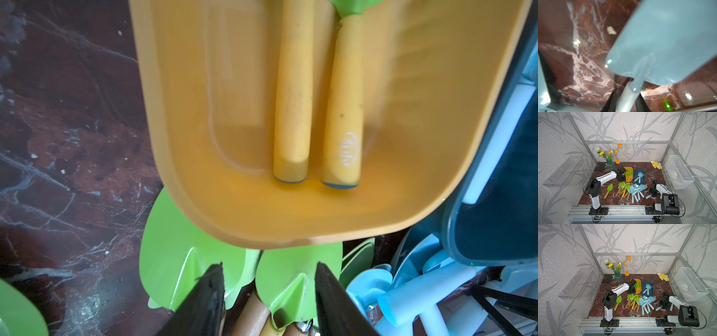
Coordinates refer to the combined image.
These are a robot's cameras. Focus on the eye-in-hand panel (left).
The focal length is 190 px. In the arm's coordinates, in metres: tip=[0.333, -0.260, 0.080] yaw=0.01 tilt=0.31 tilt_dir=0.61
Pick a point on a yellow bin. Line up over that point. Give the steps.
Yellow bin: at (262, 221)
Spot straight below the gripper: (248, 208)
Offset right in the image ≈ 0.001 m
Offset up in the image ≈ 0.020 m, after correcting for the viewing angle (in raw pixels, the point is below the landing spot)
Image right, in the arm's axes = (cos(yaw), sin(yaw)) = (cos(0.01), sin(0.01)) = (1.000, 0.010)
Image up, in the arm's axes = (-sin(yaw), cos(yaw)) = (-0.010, 1.000)
Move = offset right × image right + offset up × image up = 0.001 × (1.000, 0.010) + 0.020 × (-0.010, 1.000) = (0.001, 0.020) m
Target = tip + move = (0.333, -0.260) + (0.001, 0.020) = (0.334, -0.240) m
Length of the move = √(0.001² + 0.020²) = 0.02002 m
Already lined up (within 0.02 m)? 0.02002 ≥ 0.02, so no
